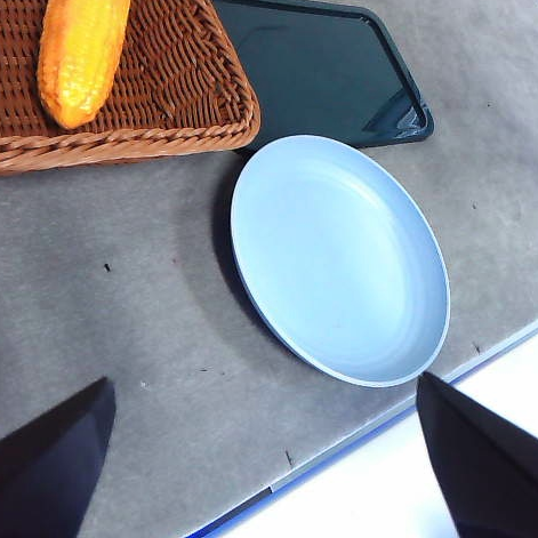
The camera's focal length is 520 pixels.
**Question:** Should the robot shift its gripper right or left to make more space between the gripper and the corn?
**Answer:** Right.

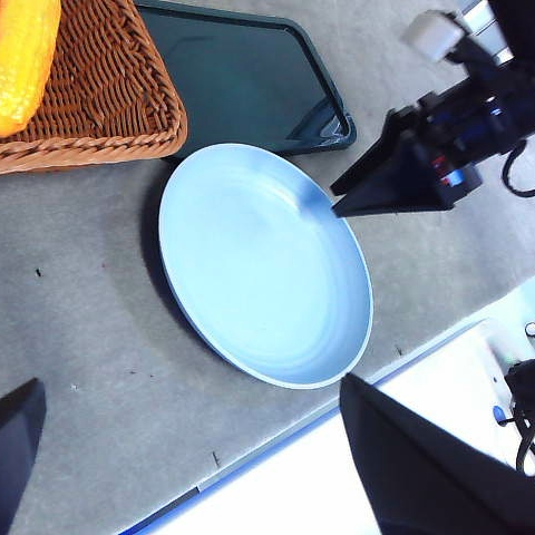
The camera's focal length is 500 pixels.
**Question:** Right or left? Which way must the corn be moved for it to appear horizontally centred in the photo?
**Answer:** Right.

